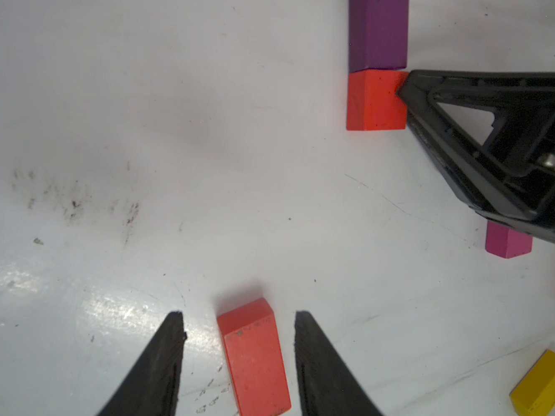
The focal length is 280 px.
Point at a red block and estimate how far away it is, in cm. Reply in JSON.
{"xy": [248, 325], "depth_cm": 14.5}
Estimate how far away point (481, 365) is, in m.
0.235
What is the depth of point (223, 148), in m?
0.143
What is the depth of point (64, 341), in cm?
13.2
